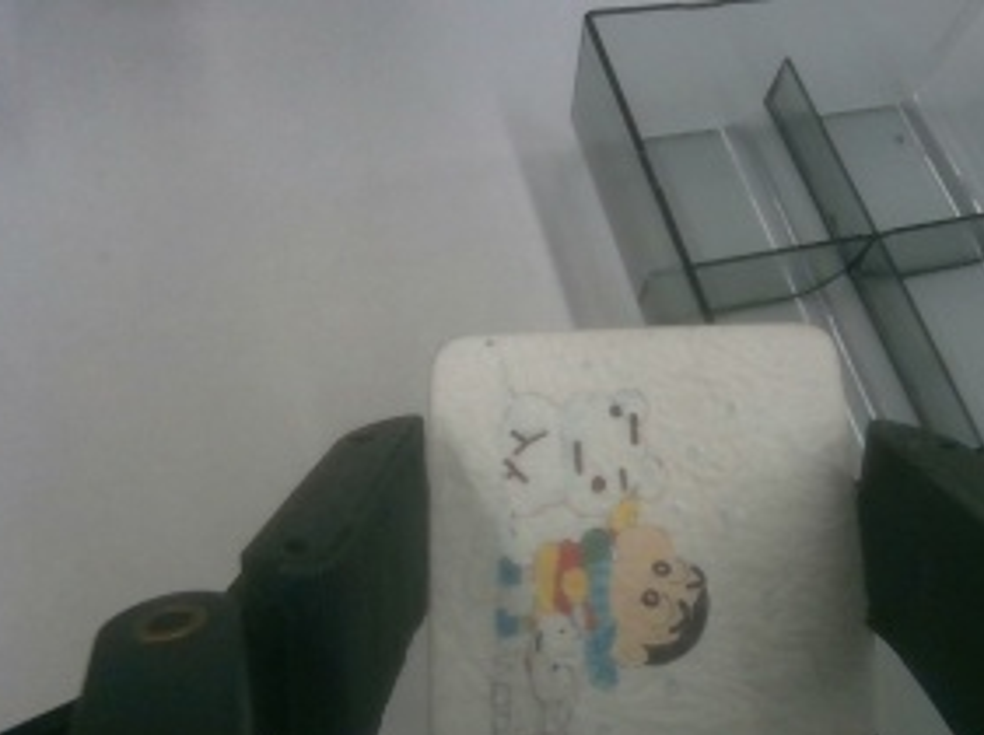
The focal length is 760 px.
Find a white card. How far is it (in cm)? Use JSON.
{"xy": [646, 614], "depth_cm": 8.8}
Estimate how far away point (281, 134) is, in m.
0.21
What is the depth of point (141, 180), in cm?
19.7
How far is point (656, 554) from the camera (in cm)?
8.9
